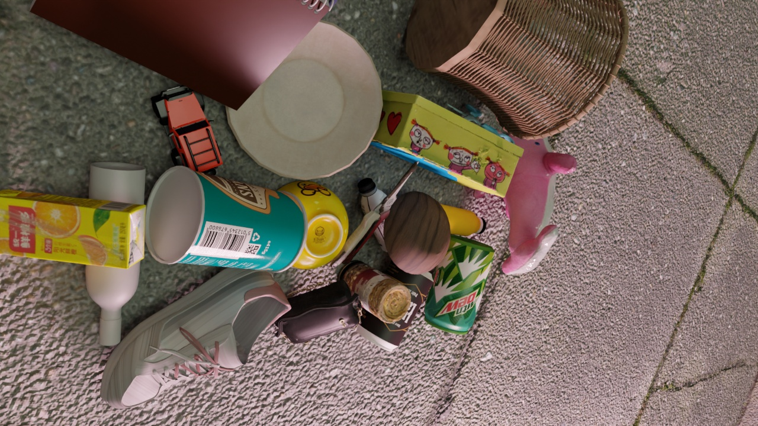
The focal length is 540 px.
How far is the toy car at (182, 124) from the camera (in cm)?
59.3
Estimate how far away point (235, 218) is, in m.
0.549
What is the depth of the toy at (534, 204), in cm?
86.6
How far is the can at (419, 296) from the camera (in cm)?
81.2
